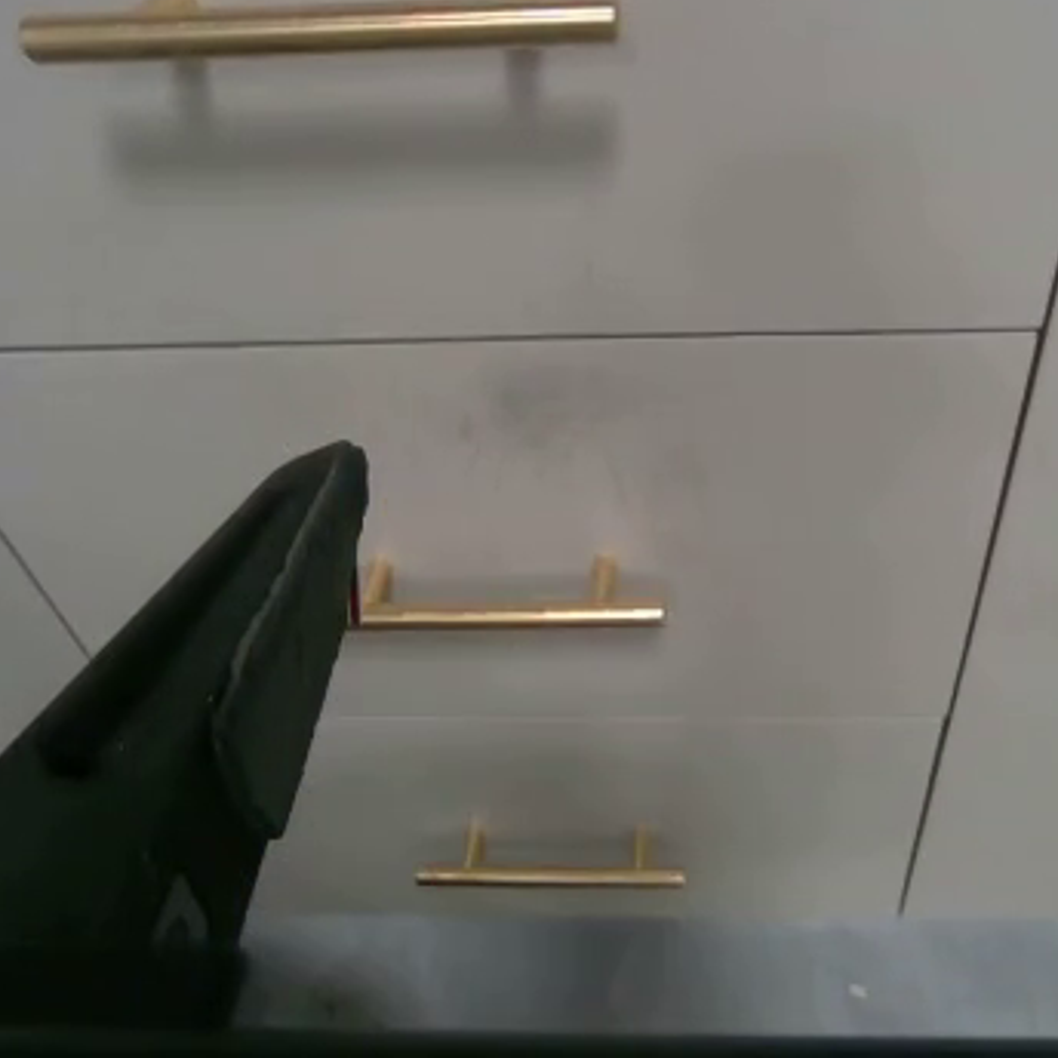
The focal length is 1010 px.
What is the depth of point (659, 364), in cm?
33.7
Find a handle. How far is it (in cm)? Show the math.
Position in the image: (167, 29)
Edges: (19, 28), (615, 4)
Span in pixels = √((615 - 19)² + (28 - 4)²) = 596 px
Actual span ≈ 13.9 cm
Distance = focal length · actual span / span in pixels = 1010 · 13.9 / 596 = 23.6 cm
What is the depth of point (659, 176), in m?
0.288
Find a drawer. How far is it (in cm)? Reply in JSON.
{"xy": [782, 167], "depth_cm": 28.7}
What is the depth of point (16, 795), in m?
0.076
